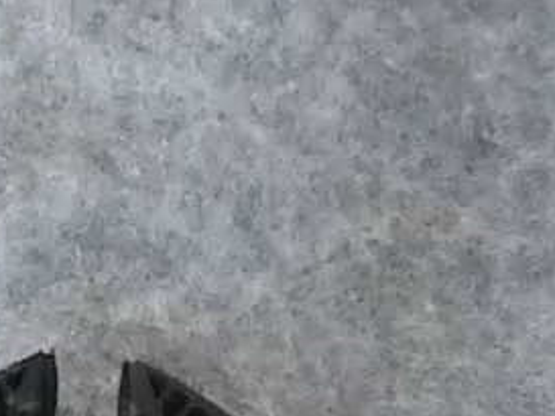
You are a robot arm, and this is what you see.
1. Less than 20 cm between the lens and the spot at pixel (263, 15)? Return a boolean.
true
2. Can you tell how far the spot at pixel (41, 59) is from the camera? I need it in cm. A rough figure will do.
approximately 14 cm
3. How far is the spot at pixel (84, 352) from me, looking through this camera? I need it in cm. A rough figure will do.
approximately 13 cm
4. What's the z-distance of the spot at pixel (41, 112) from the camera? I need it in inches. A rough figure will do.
approximately 5 in
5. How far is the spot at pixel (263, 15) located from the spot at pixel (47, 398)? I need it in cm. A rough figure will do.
approximately 7 cm
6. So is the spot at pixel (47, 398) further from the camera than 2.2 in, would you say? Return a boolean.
true
